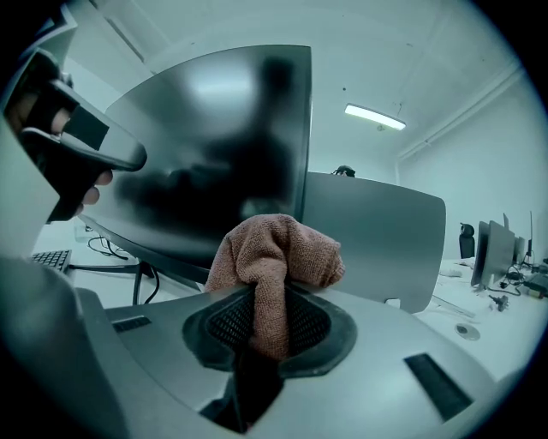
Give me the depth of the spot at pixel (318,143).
281 centimetres

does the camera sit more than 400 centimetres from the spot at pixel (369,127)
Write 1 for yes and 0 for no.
0

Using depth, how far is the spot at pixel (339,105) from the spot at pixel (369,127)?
90 centimetres

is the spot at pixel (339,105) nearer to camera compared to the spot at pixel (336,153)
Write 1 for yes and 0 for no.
1

